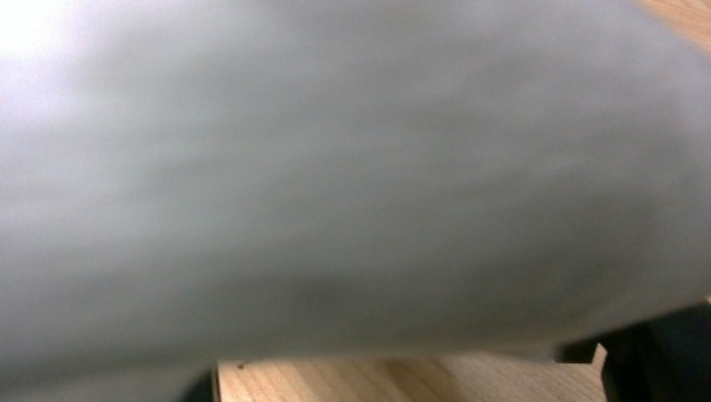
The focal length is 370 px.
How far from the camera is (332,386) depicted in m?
0.138

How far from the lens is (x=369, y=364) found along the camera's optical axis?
142 mm

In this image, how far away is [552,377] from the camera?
0.431 ft

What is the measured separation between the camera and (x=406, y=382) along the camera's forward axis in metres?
0.136

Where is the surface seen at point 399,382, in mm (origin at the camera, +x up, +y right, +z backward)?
(-69, 17, -136)

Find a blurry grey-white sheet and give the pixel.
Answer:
[351,176]

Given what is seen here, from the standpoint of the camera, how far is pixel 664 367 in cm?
5.4

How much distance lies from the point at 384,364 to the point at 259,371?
50 millimetres

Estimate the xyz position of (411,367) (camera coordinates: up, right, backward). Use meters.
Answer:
(-0.064, 0.022, -0.139)

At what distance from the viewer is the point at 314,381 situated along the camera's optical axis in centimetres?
14.0

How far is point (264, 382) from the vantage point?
0.467ft

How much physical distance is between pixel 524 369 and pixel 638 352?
8.2 cm

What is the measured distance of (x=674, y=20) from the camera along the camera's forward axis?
0.878 ft
